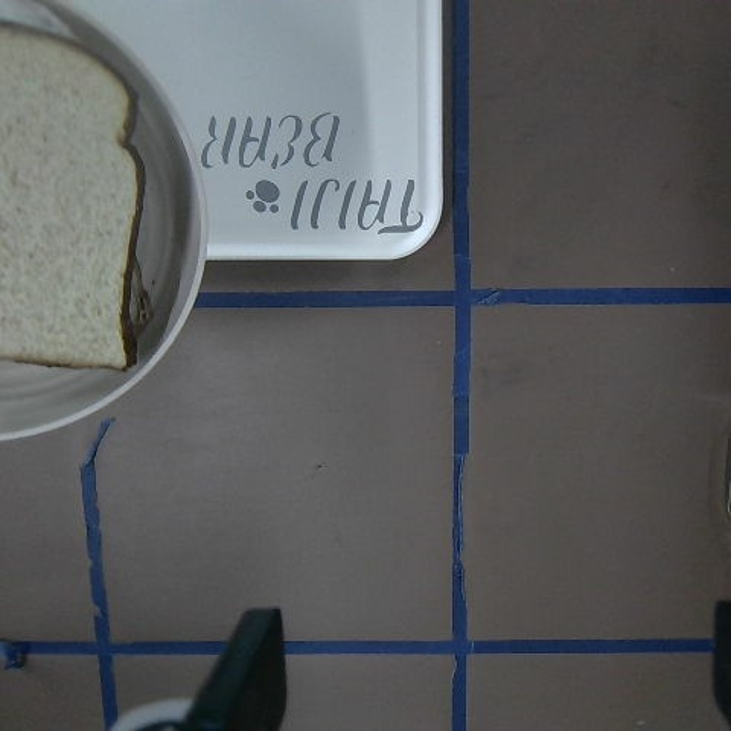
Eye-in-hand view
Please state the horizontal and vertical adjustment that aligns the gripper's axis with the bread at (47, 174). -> left by 15.5 centimeters, up by 11.6 centimeters
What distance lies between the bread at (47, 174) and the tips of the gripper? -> roughly 22.3 centimeters
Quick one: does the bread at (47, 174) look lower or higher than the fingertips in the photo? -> higher
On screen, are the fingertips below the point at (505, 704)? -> no
